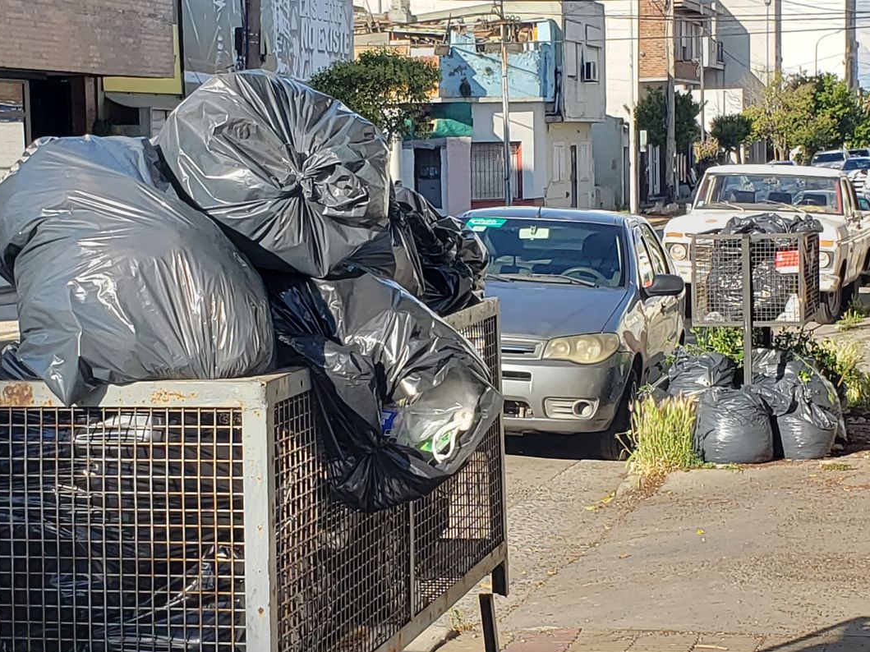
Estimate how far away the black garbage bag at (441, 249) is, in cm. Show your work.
Edge pixels: (399, 182), (447, 315)
Physical span ~ 42.9 cm
Span in the image = sqrt((447 - 399)**2 + (315 - 182)**2) = 141 px
Focal length ~ 1510 px
Distance from the camera = focal length * physical span / span in the image = 1510 * 42.9 / 141 = 459.4 cm
